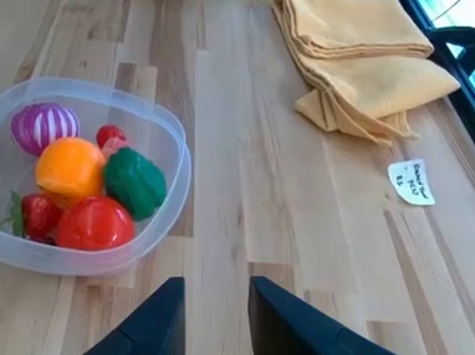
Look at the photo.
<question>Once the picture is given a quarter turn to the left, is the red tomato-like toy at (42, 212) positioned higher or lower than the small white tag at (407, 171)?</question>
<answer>Lower.</answer>
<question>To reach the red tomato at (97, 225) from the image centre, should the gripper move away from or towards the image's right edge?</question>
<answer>Away from.</answer>
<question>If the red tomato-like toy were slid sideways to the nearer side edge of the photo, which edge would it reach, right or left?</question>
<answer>Left.</answer>
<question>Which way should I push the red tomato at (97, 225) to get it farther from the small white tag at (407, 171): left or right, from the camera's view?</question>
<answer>Left.</answer>
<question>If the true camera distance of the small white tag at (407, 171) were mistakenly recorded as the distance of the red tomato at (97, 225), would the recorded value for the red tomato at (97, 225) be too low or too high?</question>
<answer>Too high.</answer>
